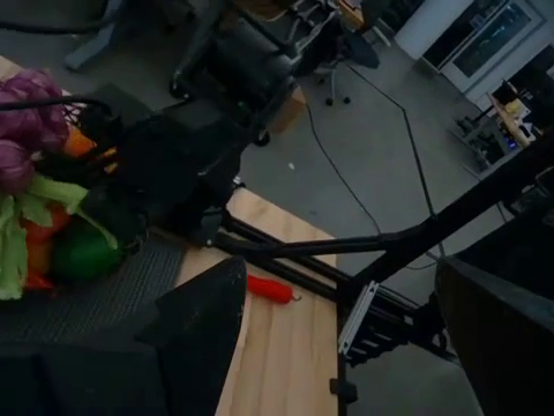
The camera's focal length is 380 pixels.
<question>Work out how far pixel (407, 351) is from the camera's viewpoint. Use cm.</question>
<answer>214.5cm</answer>
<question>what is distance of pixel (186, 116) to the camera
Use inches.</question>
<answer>11.6in</answer>
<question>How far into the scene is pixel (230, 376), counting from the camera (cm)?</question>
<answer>56.9cm</answer>
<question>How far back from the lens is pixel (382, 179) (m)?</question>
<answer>3.232m</answer>
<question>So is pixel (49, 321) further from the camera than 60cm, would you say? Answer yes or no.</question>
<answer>no</answer>
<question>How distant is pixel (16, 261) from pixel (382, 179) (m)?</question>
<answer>3.119m</answer>
